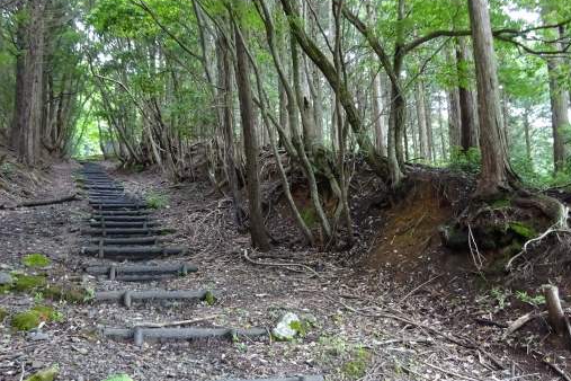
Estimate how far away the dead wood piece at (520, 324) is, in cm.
472.7
